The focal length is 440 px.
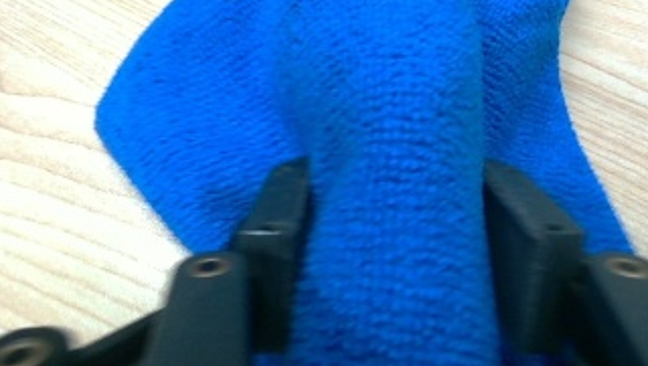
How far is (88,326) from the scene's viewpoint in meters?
0.112

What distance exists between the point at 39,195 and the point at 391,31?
10.9 cm

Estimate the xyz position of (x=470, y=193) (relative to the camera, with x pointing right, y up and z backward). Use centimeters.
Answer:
(2.6, -0.2, -7.7)

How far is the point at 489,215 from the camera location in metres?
0.082

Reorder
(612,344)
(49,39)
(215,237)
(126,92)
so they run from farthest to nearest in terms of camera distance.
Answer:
(49,39) → (126,92) → (215,237) → (612,344)

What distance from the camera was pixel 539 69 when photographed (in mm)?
109

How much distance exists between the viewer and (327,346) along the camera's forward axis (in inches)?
2.68

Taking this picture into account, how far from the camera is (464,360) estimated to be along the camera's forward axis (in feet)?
0.213

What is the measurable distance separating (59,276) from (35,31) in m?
0.094

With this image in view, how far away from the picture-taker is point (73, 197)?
0.420ft

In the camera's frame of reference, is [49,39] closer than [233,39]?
No

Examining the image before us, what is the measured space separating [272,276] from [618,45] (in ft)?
0.432

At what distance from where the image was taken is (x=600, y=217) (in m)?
0.090

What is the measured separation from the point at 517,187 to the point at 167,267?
8.3cm

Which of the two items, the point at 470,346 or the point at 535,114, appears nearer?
the point at 470,346

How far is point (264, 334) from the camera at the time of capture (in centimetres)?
7.4

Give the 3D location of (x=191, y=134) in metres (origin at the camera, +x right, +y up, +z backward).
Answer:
(-0.031, 0.012, -0.107)

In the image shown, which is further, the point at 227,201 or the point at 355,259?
the point at 227,201

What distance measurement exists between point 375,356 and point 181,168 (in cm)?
6.2

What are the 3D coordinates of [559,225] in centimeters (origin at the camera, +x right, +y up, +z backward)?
(3.7, -0.7, -6.7)

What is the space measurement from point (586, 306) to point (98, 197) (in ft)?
0.397

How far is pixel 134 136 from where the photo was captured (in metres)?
0.109

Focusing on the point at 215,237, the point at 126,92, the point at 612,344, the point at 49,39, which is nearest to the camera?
the point at 612,344
